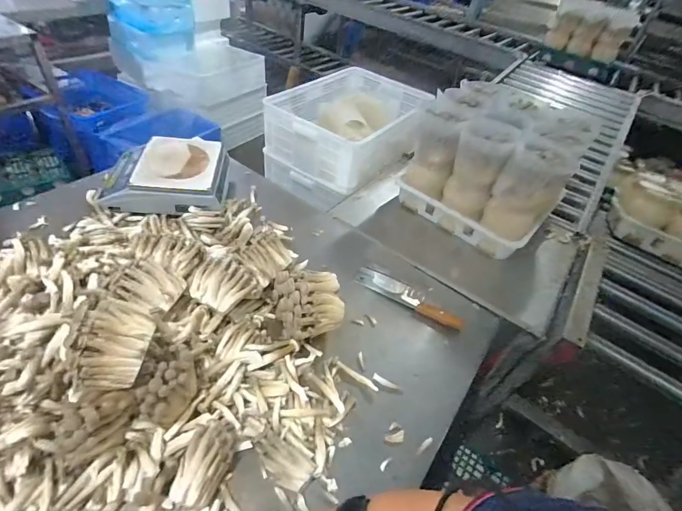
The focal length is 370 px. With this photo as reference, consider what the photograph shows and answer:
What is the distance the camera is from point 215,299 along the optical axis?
776 millimetres

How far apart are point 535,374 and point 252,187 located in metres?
1.114

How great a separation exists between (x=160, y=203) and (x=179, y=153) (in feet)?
0.545

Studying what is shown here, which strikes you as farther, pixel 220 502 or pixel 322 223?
pixel 322 223

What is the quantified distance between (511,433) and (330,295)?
44.83 inches

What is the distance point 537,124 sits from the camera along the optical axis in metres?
1.089

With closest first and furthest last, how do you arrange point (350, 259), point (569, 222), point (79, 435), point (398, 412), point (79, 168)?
1. point (79, 435)
2. point (398, 412)
3. point (350, 259)
4. point (569, 222)
5. point (79, 168)

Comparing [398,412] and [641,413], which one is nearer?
[398,412]

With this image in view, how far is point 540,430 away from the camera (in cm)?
133.4

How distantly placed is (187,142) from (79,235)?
1.297 ft

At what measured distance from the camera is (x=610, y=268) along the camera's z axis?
4.739ft

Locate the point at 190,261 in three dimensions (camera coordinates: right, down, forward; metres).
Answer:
(-0.348, 0.014, 0.857)

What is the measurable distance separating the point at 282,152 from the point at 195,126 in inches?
52.94

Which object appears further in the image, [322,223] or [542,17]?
[542,17]

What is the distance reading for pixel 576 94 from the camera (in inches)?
84.29

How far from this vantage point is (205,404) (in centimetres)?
66.7

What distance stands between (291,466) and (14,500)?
0.392m

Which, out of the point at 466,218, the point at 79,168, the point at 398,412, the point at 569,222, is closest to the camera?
the point at 398,412

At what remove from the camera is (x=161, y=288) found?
76.3cm

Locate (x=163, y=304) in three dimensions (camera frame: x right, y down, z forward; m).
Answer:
(-0.355, 0.099, 0.741)

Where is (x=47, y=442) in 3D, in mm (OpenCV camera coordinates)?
(-454, 290, 574)

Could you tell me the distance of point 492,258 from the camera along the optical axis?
113.5cm

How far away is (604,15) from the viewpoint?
6.375 feet
